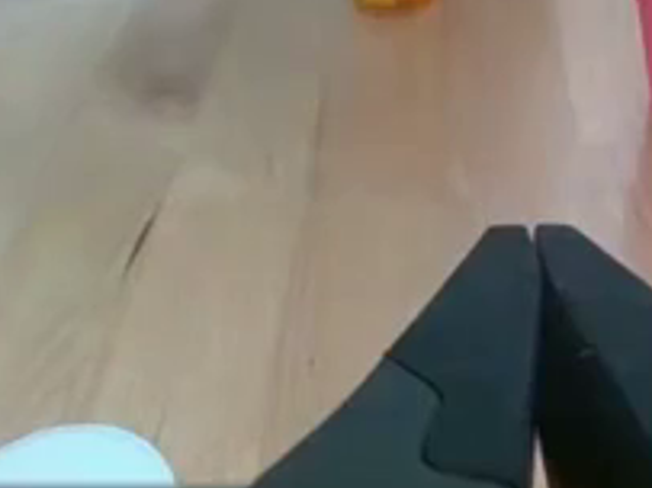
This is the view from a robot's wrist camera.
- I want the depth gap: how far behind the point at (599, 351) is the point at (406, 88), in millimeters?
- Something like 324 mm.
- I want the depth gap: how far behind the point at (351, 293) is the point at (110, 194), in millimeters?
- Something like 55 mm.
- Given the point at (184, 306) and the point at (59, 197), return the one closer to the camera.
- That's the point at (184, 306).
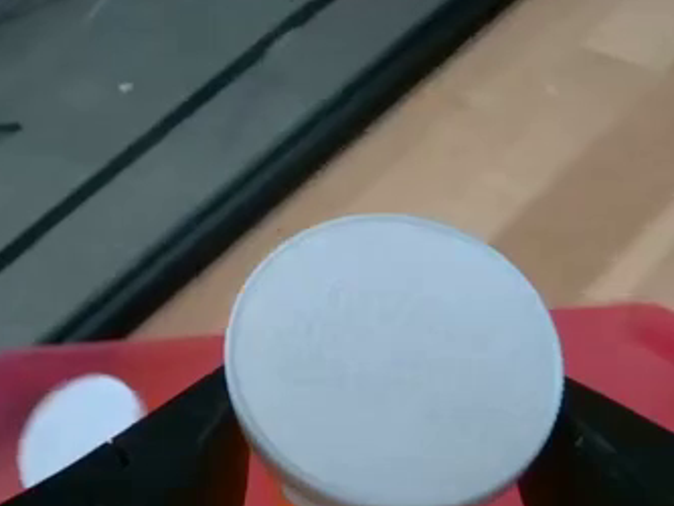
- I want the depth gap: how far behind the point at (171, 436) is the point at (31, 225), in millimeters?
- Something like 1537 mm.
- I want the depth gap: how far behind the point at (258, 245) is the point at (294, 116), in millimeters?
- Something like 1287 mm.
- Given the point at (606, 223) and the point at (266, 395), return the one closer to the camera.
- That's the point at (266, 395).
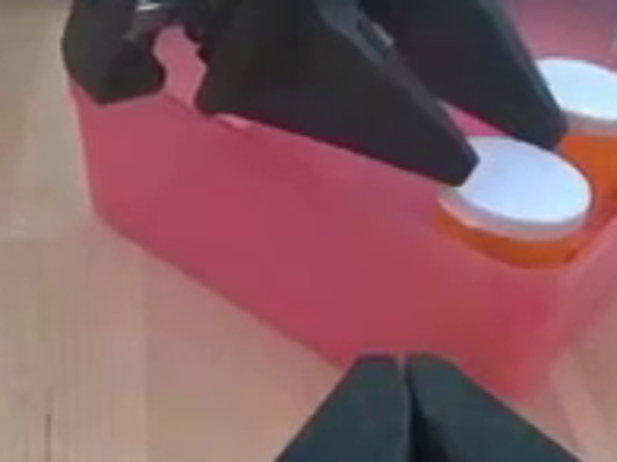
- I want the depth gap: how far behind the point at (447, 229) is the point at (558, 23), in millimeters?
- Something like 191 mm.
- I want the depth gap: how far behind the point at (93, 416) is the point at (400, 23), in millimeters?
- Something like 59 mm.
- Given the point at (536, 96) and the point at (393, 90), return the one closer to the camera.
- That's the point at (393, 90).
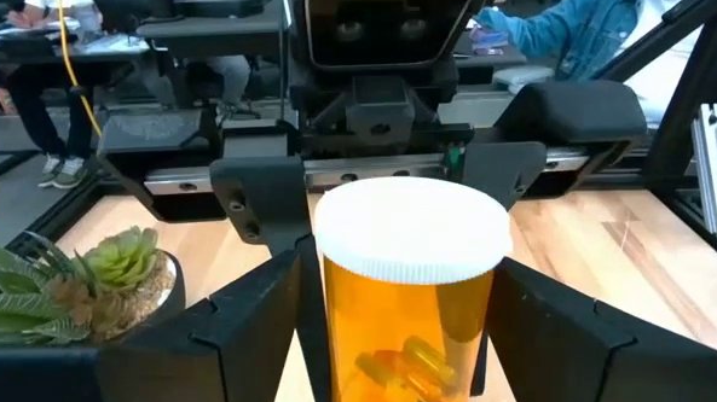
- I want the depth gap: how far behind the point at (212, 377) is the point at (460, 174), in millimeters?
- Something like 87 mm.
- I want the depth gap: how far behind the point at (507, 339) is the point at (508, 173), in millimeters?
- Something like 43 mm.
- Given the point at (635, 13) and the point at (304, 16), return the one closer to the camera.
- That's the point at (304, 16).
